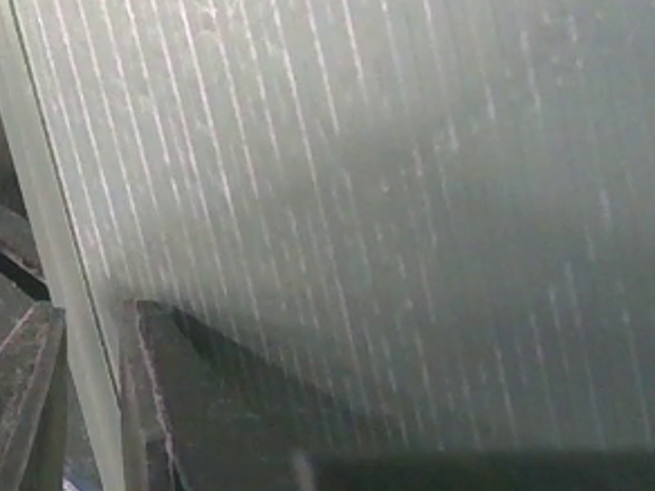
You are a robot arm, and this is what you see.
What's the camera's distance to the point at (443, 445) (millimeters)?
roughly 127mm
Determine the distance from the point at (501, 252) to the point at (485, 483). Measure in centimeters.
roughly 8.0cm
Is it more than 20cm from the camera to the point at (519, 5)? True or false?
false
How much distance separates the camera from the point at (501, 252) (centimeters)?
roughly 11.5cm
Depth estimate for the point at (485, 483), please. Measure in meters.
roughly 0.037m
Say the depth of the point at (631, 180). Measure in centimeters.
roughly 10.5cm
